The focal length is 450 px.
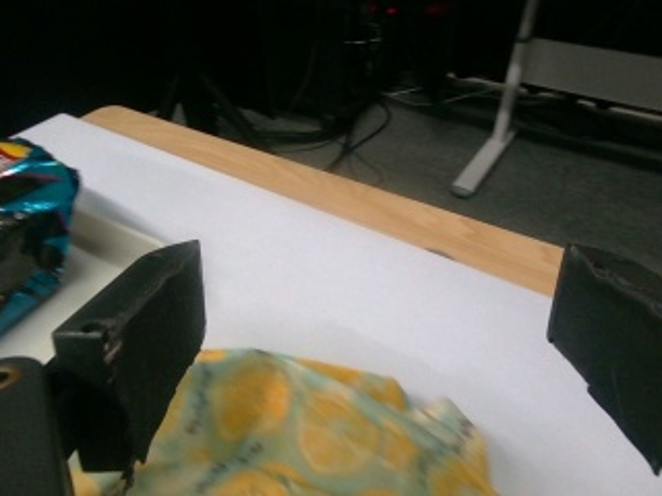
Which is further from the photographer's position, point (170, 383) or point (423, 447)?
point (423, 447)

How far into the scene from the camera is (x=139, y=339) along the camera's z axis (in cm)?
7.0

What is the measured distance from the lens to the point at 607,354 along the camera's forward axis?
8.0cm

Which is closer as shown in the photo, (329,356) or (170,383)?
(170,383)

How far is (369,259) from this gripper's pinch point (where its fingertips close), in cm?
28.4

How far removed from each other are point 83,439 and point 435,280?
0.333 metres

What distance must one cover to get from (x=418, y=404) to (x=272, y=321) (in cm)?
12.5

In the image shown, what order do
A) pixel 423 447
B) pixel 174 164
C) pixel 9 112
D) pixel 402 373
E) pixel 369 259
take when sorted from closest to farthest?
pixel 423 447
pixel 402 373
pixel 369 259
pixel 174 164
pixel 9 112

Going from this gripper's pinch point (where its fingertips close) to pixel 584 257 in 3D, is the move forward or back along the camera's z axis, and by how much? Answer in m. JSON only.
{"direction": "back", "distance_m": 0.027}

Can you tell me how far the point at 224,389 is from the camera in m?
0.248

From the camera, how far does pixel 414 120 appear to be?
182.5 centimetres

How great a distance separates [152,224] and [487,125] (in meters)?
1.640

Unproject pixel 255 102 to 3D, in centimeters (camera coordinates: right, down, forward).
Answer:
(-26.1, -50.6, 155.7)

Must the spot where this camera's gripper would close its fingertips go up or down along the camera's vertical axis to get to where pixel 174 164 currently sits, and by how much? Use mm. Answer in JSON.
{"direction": "up", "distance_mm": 102}

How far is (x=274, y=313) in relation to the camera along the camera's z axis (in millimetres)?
356

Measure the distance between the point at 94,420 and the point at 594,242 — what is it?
4.855 ft

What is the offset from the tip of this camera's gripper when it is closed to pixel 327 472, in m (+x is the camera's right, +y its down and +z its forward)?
(-0.011, 0.116, 0.133)

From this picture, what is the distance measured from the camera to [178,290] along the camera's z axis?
83 mm

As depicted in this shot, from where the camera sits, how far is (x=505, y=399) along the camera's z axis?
0.979ft

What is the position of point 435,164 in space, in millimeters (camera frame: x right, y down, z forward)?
(371, -298, 1596)

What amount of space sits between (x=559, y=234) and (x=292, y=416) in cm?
129.3

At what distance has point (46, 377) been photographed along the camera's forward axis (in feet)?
0.198

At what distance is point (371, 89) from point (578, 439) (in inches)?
69.02

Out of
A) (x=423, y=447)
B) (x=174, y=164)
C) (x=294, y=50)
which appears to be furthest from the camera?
(x=294, y=50)

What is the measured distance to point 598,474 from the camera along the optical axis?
0.263 meters

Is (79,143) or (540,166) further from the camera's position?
(540,166)

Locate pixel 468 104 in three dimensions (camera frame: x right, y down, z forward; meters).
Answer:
(0.588, -0.615, 1.915)
